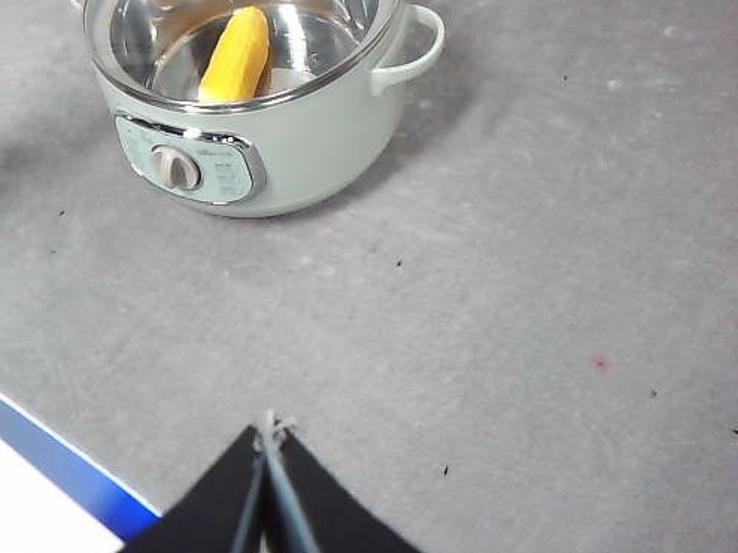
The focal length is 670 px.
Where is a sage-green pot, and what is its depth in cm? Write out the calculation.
Location: (291, 140)
Opposite edges: (100, 87), (403, 87)
Size in the image = 403 − 100 = 303 px
Physical size ≈ 22.1 cm
Distance = focal length × physical size / size in the image = 670 × 22.1 / 303 = 48.9 cm
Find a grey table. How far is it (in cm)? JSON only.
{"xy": [500, 330], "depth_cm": 48.6}
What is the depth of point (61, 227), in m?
0.583
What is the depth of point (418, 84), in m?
0.608
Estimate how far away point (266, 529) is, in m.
0.120
